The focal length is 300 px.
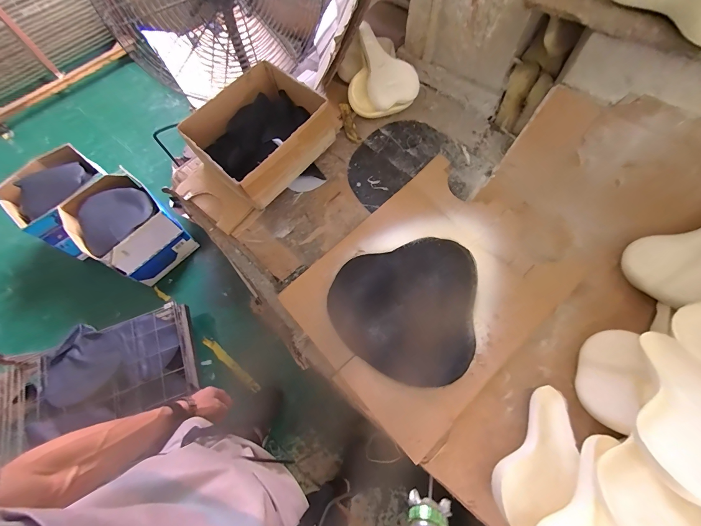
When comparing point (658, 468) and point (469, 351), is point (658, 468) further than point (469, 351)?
No

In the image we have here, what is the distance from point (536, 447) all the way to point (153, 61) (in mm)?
1382

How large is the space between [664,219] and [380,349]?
0.729 m

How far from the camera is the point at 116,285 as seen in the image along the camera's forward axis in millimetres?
1974

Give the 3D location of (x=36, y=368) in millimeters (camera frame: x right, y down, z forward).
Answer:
(-1484, 498, 1416)

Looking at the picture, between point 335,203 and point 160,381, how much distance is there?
1129 mm

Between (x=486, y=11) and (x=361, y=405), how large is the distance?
1032mm

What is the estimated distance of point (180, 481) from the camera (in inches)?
14.41

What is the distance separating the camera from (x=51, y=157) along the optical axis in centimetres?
166.7

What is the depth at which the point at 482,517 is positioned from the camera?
0.592 metres

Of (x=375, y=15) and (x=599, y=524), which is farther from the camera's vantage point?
(x=375, y=15)

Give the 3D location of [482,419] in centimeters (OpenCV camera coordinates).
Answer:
(27.7, 32.9, 63.0)

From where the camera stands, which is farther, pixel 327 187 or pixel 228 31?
pixel 228 31

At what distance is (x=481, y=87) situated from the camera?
91.0cm

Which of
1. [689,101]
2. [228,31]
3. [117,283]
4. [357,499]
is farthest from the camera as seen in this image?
[117,283]

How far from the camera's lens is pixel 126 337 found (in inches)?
55.94

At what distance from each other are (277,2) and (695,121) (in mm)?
1189

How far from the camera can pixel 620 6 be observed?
0.556 meters

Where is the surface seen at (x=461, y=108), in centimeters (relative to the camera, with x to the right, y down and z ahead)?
(35.9, -50.2, 97.1)

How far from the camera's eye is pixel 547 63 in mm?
853

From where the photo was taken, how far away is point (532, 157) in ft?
2.566

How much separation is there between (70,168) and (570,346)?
236.4cm

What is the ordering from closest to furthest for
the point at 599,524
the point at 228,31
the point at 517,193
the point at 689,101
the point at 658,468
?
the point at 658,468 < the point at 599,524 < the point at 689,101 < the point at 517,193 < the point at 228,31
